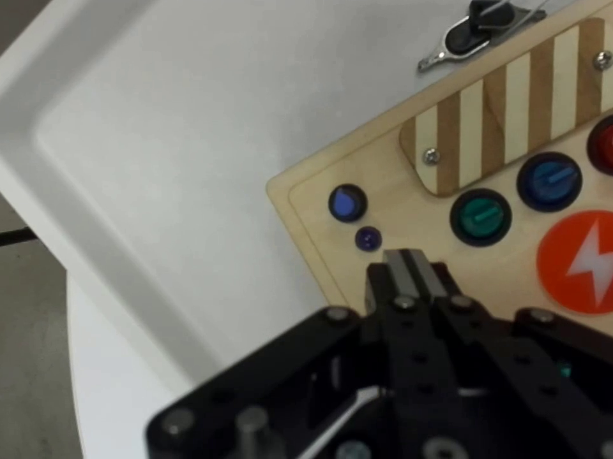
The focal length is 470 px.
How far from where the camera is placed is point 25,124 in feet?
0.78

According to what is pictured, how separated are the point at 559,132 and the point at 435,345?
0.11m

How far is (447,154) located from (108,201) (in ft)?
0.55

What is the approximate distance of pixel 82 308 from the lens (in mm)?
257

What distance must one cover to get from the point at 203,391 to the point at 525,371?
6.5 centimetres

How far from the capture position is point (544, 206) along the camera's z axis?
174 millimetres

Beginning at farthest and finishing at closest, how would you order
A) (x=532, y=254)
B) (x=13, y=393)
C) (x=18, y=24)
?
1. (x=13, y=393)
2. (x=18, y=24)
3. (x=532, y=254)

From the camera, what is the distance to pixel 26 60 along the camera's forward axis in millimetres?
218

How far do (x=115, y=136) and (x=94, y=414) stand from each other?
0.15 m

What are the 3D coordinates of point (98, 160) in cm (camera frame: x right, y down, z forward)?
(-10.6, -3.5, 24.1)

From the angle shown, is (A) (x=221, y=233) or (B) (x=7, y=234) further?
(B) (x=7, y=234)

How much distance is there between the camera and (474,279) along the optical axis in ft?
0.60

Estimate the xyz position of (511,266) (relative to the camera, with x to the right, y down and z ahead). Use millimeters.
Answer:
(80, 14, 180)

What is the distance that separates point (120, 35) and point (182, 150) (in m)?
0.06

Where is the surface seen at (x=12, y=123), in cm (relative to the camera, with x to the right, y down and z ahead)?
(-14.5, -5.2, 23.4)

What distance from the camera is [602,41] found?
163mm

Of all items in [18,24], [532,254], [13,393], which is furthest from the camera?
[13,393]

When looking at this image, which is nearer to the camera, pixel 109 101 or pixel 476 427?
pixel 476 427

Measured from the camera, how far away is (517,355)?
0.324 feet

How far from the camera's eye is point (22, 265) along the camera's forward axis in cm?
110.6

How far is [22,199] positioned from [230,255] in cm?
10.1

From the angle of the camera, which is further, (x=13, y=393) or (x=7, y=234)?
(x=13, y=393)

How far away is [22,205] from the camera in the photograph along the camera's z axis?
0.735 ft
